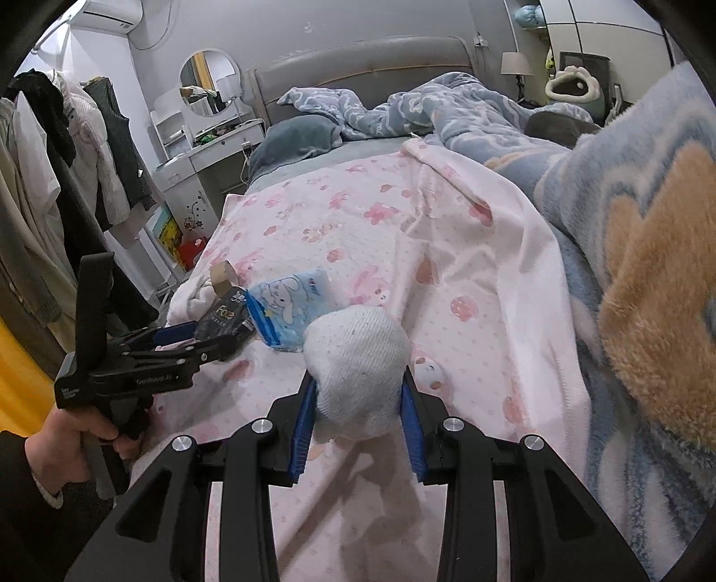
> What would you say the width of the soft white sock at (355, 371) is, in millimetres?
36 mm
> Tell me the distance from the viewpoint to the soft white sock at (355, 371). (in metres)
0.096 m
